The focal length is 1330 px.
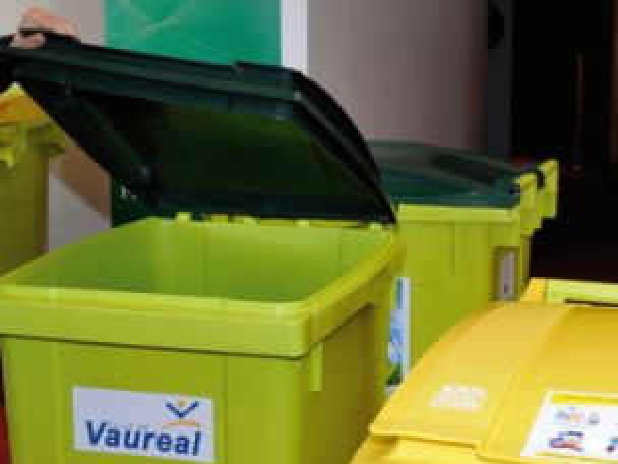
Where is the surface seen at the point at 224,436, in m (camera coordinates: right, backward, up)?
(-0.11, -1.81, -0.28)

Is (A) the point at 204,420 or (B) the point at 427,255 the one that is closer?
(A) the point at 204,420

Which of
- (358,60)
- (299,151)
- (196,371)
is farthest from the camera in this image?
(358,60)

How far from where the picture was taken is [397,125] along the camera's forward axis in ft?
19.3

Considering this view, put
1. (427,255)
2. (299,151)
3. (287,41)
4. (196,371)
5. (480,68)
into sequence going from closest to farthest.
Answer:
(196,371)
(299,151)
(427,255)
(287,41)
(480,68)

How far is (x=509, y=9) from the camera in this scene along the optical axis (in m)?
9.84

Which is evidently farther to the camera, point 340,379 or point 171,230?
point 171,230

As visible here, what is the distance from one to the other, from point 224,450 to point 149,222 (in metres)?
0.67

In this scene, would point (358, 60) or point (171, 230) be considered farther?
point (358, 60)

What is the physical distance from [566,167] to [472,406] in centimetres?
1002

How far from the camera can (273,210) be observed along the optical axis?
2.33 metres

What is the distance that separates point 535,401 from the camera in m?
1.34

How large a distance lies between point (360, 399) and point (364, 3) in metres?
3.65

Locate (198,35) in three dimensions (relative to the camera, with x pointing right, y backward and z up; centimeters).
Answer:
(-33, -393, 58)

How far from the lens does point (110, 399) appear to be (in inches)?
72.2

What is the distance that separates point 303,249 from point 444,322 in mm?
448

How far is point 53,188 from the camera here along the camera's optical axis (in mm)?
4978

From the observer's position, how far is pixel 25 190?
4.36 metres

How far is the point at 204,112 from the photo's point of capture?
81.7 inches

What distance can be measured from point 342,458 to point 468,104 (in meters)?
5.14

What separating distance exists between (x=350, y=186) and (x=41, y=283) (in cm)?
53

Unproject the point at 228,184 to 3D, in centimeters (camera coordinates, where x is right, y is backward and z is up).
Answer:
(-14, -232, 8)

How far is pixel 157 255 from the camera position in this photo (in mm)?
2389
